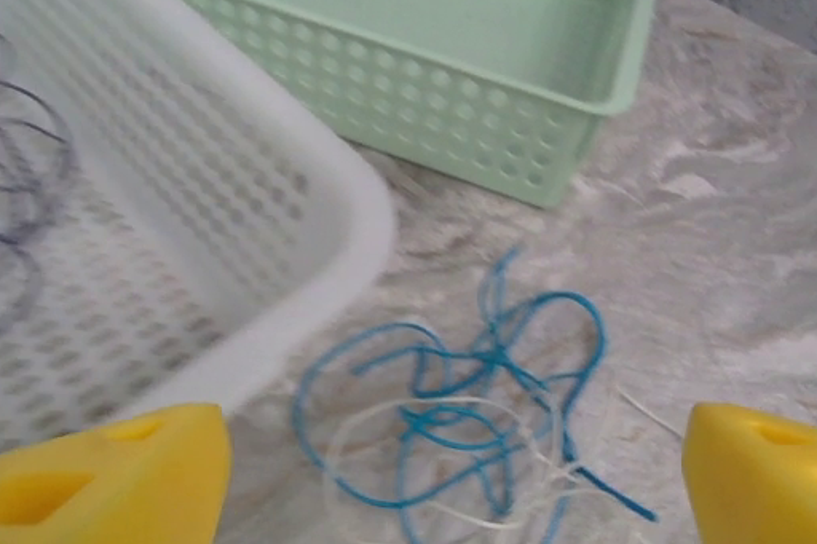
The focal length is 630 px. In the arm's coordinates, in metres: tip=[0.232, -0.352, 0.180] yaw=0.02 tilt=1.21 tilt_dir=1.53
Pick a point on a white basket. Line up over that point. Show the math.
White basket: pixel (168, 107)
Going straight down, the gripper lands: below the image
Offset right in the image ~ -0.106 m
Offset up in the image ~ 0.165 m
Image right, in the arm's axes = (cos(yaw), sin(yaw)) = (cos(0.02), sin(0.02)) = (1.000, 0.020)
Image up, in the arm's axes = (-sin(yaw), cos(yaw)) = (-0.020, 1.000)
Move = offset right * image right + offset up * image up = -0.106 * (1.000, 0.020) + 0.165 * (-0.020, 1.000) = (-0.109, 0.163) m
New position = tip + move = (0.232, -0.352) + (-0.109, 0.163) = (0.123, -0.189) m
Distance to move = sqrt((-0.109)**2 + 0.163**2) = 0.196 m
Lined up to begin with (within 0.02 m)? 0.196 >= 0.02, so no
